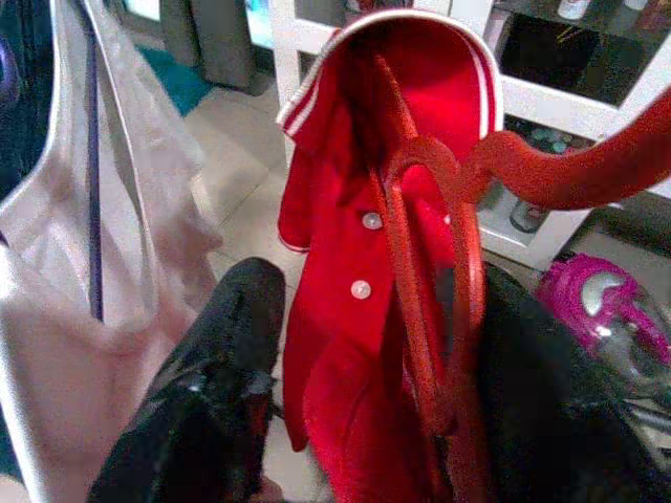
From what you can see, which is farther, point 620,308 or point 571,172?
point 620,308

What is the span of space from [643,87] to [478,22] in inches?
10.65

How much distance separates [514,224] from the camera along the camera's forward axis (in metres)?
1.034

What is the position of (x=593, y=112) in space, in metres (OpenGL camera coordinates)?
(0.435, 0.224, -0.698)

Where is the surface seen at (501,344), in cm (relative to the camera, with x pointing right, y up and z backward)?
(2.8, -1.6, -7.0)

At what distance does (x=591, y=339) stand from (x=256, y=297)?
92.4 centimetres

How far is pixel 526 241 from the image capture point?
1.006 metres

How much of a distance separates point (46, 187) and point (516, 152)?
10.17 inches

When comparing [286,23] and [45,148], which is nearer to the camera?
[45,148]

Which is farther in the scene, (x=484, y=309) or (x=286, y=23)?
(x=286, y=23)

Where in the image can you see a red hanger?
[440, 241]

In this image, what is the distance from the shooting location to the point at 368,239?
169 millimetres

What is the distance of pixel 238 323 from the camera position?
0.232 feet

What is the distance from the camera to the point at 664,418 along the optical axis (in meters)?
0.863

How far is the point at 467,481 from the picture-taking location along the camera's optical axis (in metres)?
0.072

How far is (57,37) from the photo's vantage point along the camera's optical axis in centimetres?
25.1

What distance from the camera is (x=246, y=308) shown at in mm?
75
